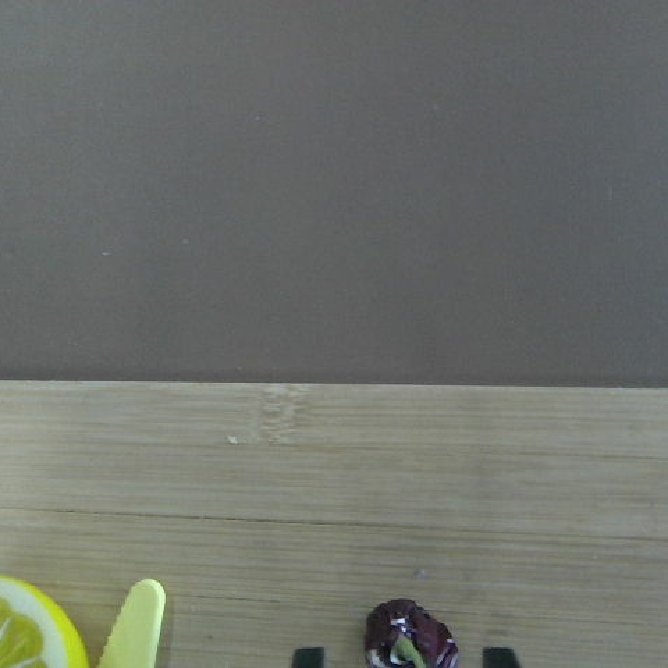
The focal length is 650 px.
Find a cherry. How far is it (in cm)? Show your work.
Location: (409, 636)
Edges: (365, 633), (450, 633)
Apparent size = 450 - 365 = 85 px
True size ≈ 2.3 cm
Distance = focal length * true size / apparent size = 650 * 2.3 / 85 = 17.6 cm
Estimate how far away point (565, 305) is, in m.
0.214
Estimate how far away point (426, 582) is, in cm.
18.4
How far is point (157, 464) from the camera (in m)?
0.201
